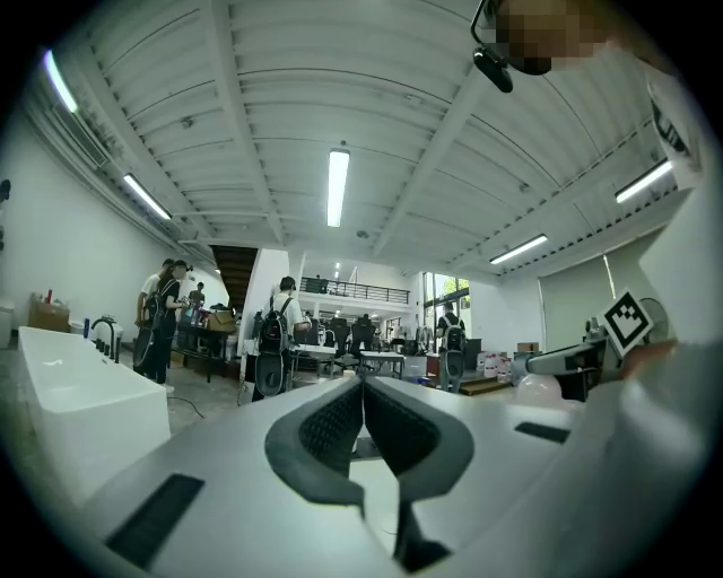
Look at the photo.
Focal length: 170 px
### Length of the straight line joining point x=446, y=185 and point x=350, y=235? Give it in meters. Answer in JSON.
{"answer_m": 1.98}

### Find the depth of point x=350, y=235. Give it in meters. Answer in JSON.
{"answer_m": 3.33}

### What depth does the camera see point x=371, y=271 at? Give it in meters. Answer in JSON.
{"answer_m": 5.35}

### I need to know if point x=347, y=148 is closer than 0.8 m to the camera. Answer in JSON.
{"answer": false}

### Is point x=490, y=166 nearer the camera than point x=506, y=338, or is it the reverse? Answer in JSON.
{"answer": "point x=490, y=166"}

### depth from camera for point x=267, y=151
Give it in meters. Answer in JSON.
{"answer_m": 1.54}

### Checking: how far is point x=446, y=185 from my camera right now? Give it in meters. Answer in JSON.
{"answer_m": 1.87}

